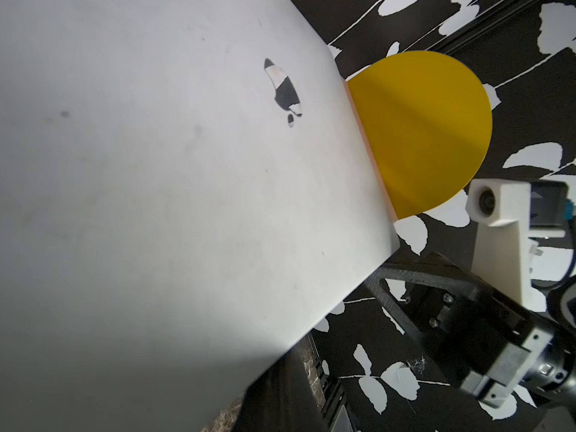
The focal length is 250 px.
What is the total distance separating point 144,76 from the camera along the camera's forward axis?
0.063 metres

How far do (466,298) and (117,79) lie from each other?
8.61 inches

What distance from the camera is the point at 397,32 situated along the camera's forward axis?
47.5 cm

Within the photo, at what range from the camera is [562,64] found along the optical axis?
500mm

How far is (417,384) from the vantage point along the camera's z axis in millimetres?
720

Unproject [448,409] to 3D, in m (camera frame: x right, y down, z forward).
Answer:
(0.423, 0.477, 0.685)

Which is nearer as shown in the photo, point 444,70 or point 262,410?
point 262,410

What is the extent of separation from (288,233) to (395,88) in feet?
1.058

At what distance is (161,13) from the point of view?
75 mm

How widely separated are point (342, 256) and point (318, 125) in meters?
0.080

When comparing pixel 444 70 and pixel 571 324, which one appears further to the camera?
pixel 444 70

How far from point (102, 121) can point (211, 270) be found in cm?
4.0

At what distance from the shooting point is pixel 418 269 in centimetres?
18.7

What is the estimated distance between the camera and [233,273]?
70 mm

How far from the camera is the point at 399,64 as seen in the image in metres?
0.326

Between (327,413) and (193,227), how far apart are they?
87.1 centimetres

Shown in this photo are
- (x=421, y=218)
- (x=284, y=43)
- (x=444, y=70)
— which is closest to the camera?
(x=284, y=43)

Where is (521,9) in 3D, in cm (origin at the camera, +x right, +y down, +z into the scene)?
(47.3, -39.3, 51.1)

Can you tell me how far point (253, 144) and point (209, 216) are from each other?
3.8 cm

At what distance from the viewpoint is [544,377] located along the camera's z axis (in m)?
0.180

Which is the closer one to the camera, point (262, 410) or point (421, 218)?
point (262, 410)

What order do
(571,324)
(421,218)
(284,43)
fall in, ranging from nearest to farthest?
(284,43), (571,324), (421,218)

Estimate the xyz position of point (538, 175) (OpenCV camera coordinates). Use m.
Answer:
(0.522, -0.079, 0.538)
